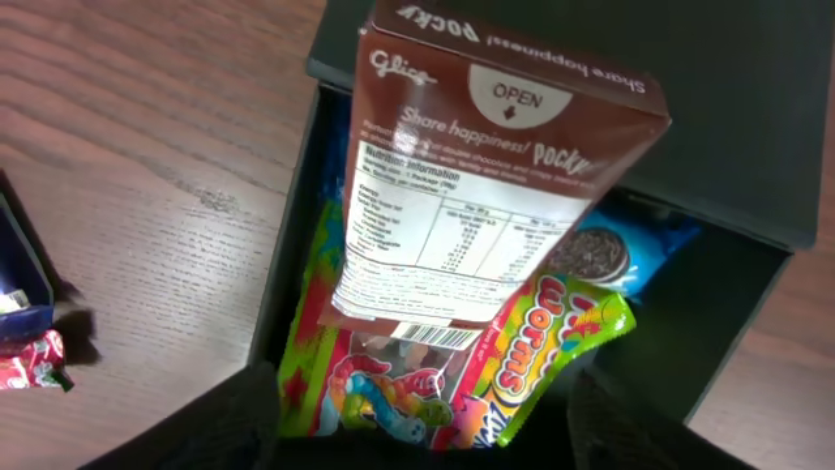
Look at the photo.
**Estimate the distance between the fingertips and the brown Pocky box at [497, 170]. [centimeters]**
5.6 centimetres from the fingertips.

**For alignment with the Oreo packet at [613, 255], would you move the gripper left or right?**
For the Oreo packet at [613, 255], it's right.

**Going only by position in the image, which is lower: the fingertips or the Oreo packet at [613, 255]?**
The fingertips are lower in the image.

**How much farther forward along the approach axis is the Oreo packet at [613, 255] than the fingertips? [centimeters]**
The Oreo packet at [613, 255]: 10.1 centimetres.

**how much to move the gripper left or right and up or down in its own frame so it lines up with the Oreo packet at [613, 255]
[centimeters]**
The gripper should go 9.0 centimetres right and 2.2 centimetres down.

